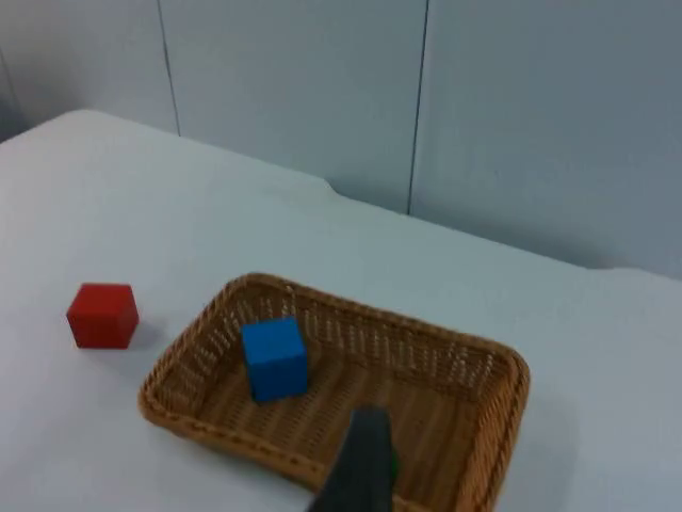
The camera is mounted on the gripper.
1. The red cube: how wide?
2.7 in
2. width check, the blue block vs 1.2 in: is it wider
(yes/no)
yes
